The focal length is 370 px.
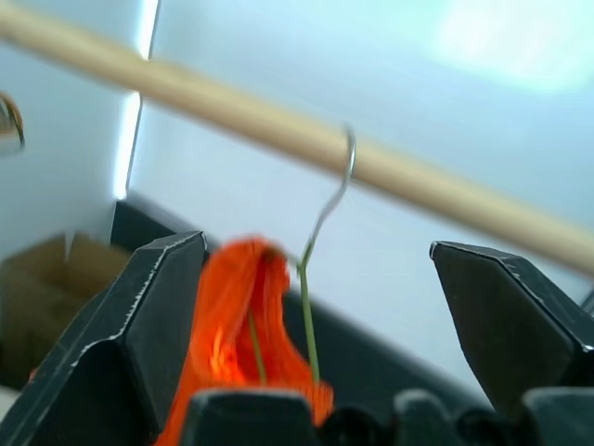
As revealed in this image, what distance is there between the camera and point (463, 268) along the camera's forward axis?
9.0 centimetres

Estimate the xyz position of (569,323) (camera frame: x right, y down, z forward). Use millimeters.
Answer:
(46, 17, 61)

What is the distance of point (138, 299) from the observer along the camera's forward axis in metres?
0.064

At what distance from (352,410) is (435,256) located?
0.194 feet

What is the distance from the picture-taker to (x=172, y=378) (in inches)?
2.92

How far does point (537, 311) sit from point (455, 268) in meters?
0.029

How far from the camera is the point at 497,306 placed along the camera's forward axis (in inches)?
2.98

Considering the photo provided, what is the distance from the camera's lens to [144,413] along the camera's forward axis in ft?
0.213

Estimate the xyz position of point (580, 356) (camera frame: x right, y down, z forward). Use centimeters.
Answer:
(4.7, 2.2, 6.0)

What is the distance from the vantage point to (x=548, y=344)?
0.063 m

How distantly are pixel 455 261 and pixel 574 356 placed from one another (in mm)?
37

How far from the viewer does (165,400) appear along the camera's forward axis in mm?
71

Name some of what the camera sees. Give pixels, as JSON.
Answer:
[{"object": "wire hanger", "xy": [307, 307]}, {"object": "silvery hook", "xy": [351, 156]}, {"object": "shorts", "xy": [242, 326]}, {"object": "wooden rail", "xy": [278, 129]}]

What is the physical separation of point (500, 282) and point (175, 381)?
2.77 inches

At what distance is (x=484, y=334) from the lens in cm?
7.9
